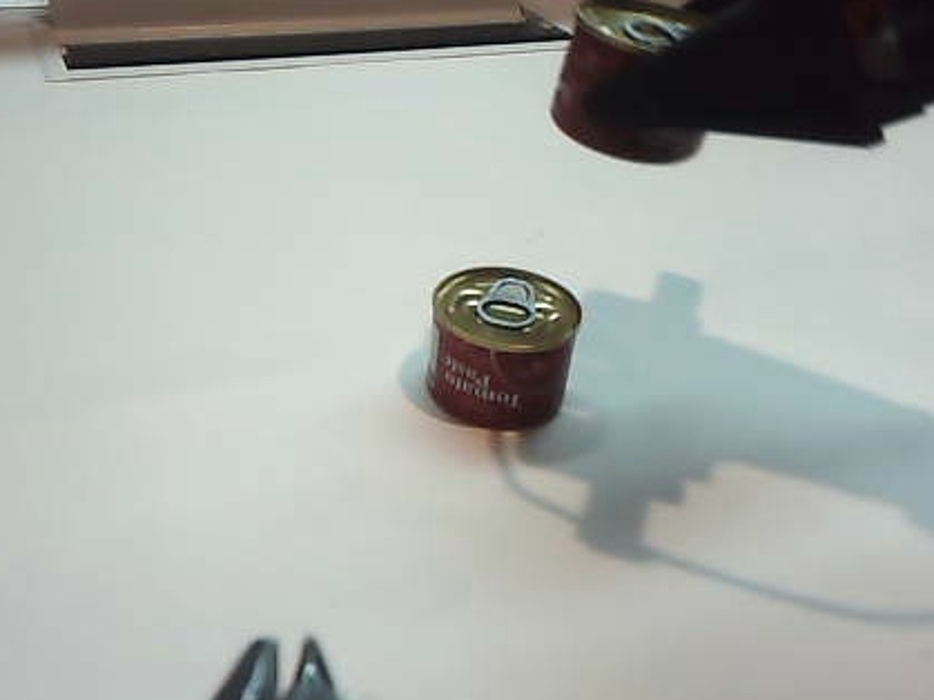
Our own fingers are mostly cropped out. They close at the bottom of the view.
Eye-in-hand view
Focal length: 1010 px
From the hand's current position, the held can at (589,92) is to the right.
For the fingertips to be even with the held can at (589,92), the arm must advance 9.6 in.
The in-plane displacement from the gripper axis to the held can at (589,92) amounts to 2.8 in to the right and 1.0 in down.
